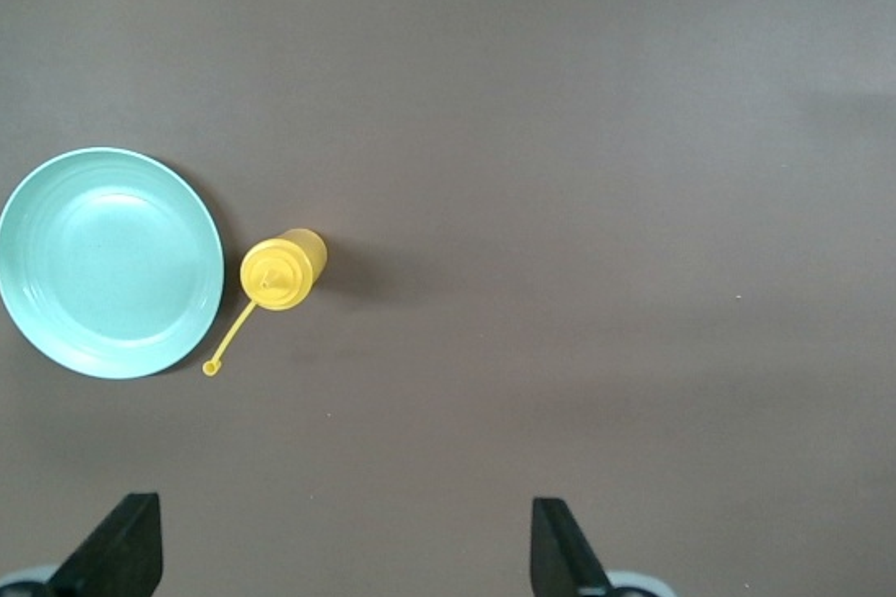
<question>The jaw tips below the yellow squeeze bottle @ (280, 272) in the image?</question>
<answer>Yes.</answer>
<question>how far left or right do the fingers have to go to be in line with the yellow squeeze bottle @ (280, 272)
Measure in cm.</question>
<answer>Left: 6.0 cm.</answer>
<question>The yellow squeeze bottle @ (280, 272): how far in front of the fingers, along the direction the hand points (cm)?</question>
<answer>About 25.3 cm.</answer>
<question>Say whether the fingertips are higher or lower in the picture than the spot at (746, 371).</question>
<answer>Lower.</answer>
